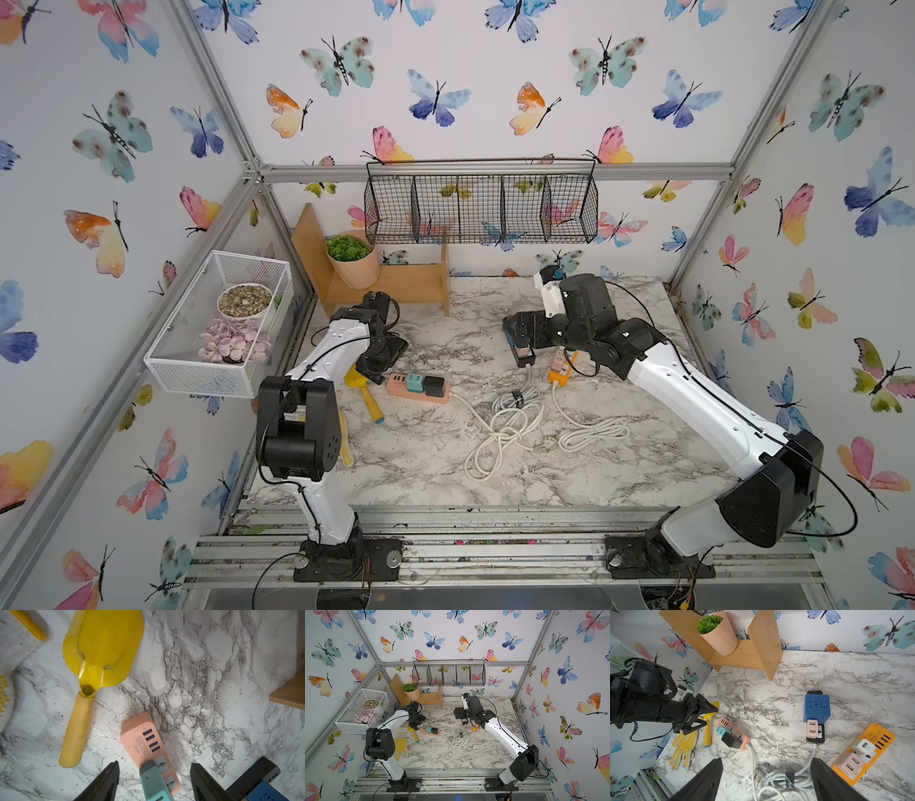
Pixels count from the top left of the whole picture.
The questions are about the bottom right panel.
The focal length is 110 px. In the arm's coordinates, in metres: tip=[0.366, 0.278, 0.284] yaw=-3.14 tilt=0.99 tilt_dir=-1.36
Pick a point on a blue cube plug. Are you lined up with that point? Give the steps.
Blue cube plug: at (817, 707)
Where the gripper would land if lowered vertically: (791, 766)
Gap right in the picture ≈ 0.088 m
Gap up in the picture ≈ 0.127 m
Picture right, in the arm's axes = (cos(yaw), sin(yaw)) = (cos(-3.14), sin(-3.14)) = (-1.000, -0.002)
Picture up, in the arm's axes = (-sin(yaw), cos(yaw)) = (0.002, -1.000)
Move = gap right × picture right + gap up × picture up = 0.088 × (-1.000, -0.002) + 0.127 × (0.002, -1.000) = (-0.088, -0.127) m
New position = tip + move = (0.366, 0.278) + (-0.088, -0.127) = (0.278, 0.151) m
Length of the move = √((-0.088)² + (-0.127)²) = 0.155 m
Lined up (within 0.02 m)? 0.155 ≥ 0.02, so no
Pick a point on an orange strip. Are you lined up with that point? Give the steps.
Orange strip: at (877, 737)
Where the gripper would land if lowered vertically: (791, 766)
Gap right in the picture ≈ 0.218 m
Gap up in the picture ≈ 0.061 m
Picture right, in the arm's axes = (cos(yaw), sin(yaw)) = (cos(-3.14), sin(-3.14)) = (-1.000, -0.002)
Picture up, in the arm's axes = (-sin(yaw), cos(yaw)) = (0.002, -1.000)
Move = gap right × picture right + gap up × picture up = 0.218 × (-1.000, -0.002) + 0.061 × (0.002, -1.000) = (-0.218, -0.061) m
New position = tip + move = (0.366, 0.278) + (-0.218, -0.061) = (0.148, 0.217) m
Length of the move = √((-0.218)² + (-0.061)²) = 0.226 m
Lined up (within 0.02 m)? 0.226 ≥ 0.02, so no
